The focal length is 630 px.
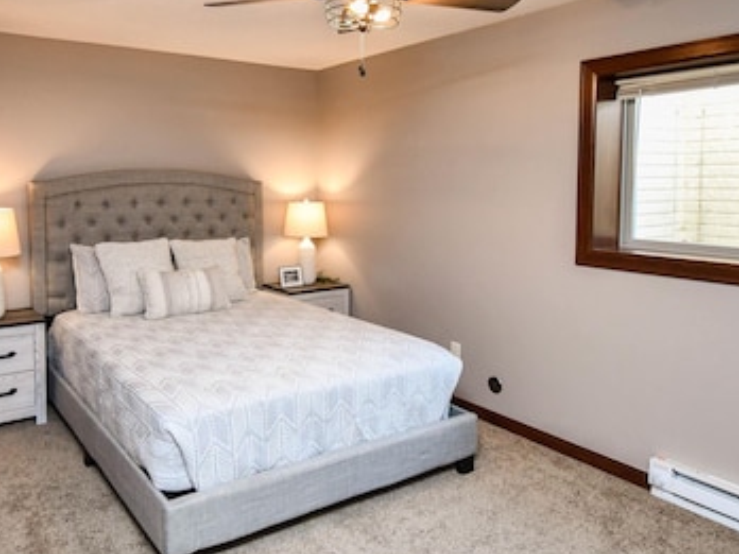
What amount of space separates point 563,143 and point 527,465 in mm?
1732

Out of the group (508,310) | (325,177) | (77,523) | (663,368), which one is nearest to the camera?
(77,523)

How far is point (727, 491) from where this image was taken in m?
3.06

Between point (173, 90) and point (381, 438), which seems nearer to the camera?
point (381, 438)

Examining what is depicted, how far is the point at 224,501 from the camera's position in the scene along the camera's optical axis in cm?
250

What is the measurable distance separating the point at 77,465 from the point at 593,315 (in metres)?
2.82

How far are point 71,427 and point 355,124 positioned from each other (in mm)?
2968

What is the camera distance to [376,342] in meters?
3.36

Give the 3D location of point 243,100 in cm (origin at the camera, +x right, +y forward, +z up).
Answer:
(-101, 482, 140)

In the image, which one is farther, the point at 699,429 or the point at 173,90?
the point at 173,90

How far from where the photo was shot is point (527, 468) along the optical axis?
11.5ft

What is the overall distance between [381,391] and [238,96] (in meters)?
2.86

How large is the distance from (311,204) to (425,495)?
2.62 meters

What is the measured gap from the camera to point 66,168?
4.07 meters

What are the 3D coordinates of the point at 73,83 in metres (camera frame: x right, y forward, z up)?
(-2.01, 4.01, 1.31)

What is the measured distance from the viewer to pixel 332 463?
2.82 m

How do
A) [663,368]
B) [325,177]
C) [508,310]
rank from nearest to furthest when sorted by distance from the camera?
[663,368], [508,310], [325,177]

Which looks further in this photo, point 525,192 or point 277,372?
point 525,192

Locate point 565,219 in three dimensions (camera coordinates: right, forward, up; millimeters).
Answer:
(1054, 3557, 327)

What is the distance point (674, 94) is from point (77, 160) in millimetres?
3615

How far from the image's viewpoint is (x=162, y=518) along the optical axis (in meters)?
2.38

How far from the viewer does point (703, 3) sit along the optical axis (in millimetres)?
2895

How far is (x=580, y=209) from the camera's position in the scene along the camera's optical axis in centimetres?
345
